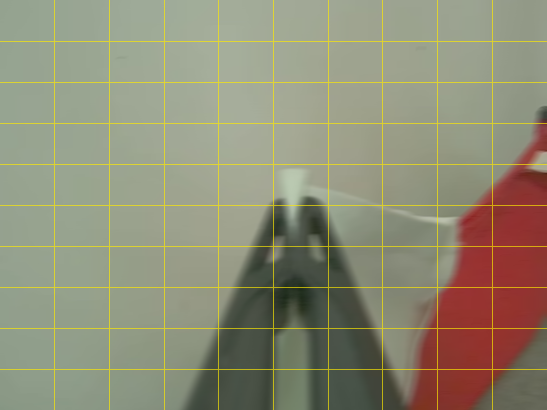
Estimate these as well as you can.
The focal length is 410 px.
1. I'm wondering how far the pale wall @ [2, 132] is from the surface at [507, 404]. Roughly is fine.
346 mm
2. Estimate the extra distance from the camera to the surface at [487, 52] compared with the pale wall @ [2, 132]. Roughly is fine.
439 mm
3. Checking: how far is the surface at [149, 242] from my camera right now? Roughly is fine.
337 mm
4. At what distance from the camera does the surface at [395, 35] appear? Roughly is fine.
526 mm
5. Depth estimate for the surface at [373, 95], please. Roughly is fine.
507 mm
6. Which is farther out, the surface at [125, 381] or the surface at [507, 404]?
the surface at [125, 381]
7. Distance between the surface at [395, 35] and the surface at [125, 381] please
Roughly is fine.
497 mm
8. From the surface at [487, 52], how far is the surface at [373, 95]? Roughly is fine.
351 mm
